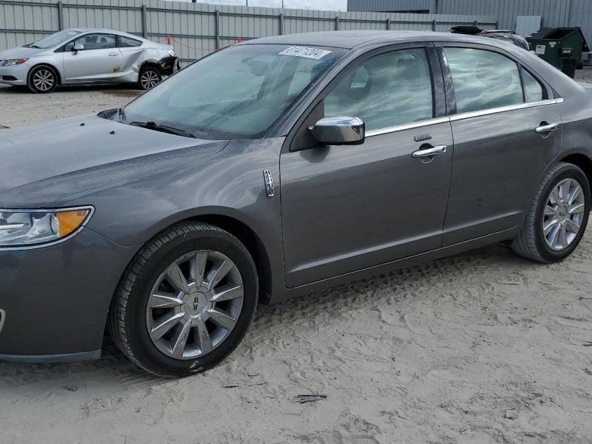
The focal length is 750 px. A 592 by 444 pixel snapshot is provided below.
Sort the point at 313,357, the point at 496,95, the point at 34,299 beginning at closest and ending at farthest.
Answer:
the point at 34,299
the point at 313,357
the point at 496,95

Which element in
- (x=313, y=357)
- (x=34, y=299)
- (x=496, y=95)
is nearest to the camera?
(x=34, y=299)

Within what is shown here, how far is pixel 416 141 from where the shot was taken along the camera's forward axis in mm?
4202

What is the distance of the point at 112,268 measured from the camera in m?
3.15

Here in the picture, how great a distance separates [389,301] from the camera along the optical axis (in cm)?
452

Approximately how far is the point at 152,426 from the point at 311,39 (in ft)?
8.13

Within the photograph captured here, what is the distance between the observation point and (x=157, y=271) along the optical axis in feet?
10.7

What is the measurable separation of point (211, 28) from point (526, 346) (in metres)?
27.0

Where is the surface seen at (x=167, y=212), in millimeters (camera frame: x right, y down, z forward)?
(-561, -41, 3247)

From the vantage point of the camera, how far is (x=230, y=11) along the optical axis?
2954cm

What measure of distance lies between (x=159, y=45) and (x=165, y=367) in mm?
15144

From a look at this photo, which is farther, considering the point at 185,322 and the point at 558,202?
the point at 558,202

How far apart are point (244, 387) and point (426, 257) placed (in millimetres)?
1530

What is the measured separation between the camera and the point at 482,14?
128 feet

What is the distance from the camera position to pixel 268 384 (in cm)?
350

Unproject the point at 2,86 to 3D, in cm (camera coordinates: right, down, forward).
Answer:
(-701, -323, 1747)

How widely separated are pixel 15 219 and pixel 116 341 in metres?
0.71

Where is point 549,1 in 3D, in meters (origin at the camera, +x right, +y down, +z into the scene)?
(11.93, -10.41, 35.77)

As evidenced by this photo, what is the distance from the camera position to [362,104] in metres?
4.08

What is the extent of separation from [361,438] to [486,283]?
213 centimetres

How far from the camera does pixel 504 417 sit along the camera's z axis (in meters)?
3.24

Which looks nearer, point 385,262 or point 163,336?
point 163,336
